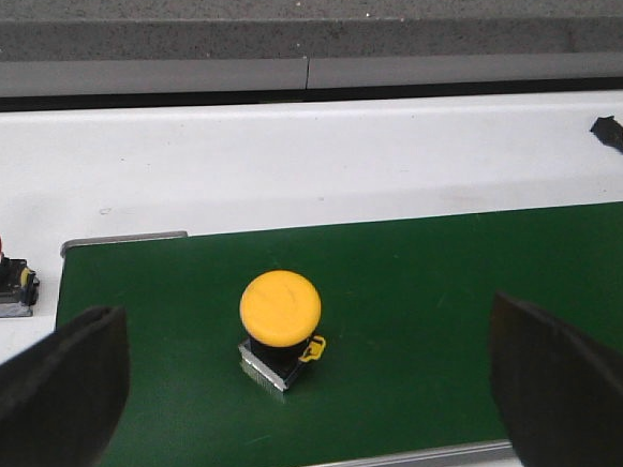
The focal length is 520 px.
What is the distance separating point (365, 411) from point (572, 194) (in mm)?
300

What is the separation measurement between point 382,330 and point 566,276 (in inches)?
5.14

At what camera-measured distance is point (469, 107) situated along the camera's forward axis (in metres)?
0.521

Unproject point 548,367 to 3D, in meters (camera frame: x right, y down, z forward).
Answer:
(0.038, 0.021, 0.086)

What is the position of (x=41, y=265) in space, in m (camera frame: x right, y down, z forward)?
(-0.205, 0.024, 0.401)

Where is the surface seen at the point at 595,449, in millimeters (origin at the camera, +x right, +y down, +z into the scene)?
(39, 30, 74)

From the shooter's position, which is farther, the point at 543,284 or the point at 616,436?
the point at 543,284

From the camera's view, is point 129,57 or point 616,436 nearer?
point 616,436

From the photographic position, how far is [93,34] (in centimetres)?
41.8

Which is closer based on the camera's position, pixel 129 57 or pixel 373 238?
pixel 373 238

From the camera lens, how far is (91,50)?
433mm

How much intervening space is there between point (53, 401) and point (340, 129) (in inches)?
17.44

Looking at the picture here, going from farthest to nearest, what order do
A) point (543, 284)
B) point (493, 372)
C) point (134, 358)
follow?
point (543, 284) → point (134, 358) → point (493, 372)

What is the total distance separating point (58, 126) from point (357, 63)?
0.907 ft

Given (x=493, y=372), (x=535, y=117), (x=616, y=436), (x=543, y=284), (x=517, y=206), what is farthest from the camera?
(x=535, y=117)

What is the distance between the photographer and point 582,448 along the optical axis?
77mm

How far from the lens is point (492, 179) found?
0.475 meters

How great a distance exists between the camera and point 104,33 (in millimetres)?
418

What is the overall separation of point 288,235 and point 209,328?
3.16 inches

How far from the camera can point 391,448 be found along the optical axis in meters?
0.287

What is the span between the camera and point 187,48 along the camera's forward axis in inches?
17.32

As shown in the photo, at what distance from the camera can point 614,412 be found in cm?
7.1

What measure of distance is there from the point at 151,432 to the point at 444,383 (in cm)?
16.4
